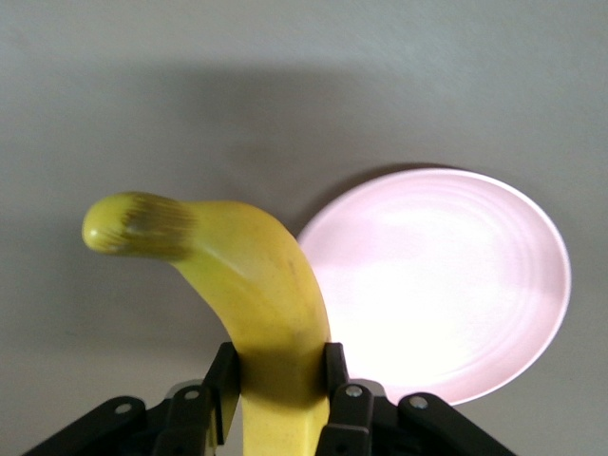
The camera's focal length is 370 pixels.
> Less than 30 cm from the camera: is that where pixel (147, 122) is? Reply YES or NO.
YES.
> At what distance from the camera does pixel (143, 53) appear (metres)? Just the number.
0.228
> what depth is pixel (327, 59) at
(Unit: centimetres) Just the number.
22.2
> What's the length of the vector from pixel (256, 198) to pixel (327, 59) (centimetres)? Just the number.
10.1
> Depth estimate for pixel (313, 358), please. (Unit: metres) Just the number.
0.130
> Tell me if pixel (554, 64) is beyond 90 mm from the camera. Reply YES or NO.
YES.
